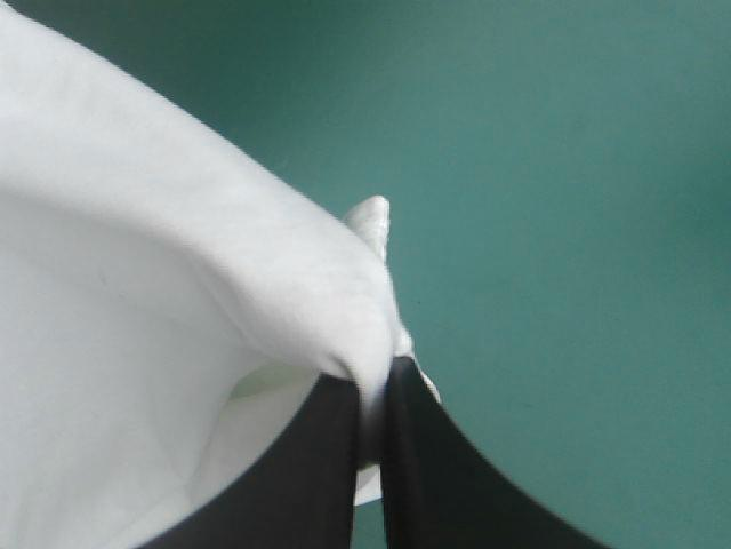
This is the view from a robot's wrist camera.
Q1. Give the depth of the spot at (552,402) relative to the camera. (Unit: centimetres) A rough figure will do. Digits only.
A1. 27

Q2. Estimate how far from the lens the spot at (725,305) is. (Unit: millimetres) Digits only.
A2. 293

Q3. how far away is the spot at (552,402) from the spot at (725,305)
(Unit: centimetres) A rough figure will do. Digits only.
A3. 11

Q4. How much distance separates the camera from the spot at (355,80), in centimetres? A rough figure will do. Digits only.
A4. 28

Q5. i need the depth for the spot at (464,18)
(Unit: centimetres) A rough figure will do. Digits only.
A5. 30

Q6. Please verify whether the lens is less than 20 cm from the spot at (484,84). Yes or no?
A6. No

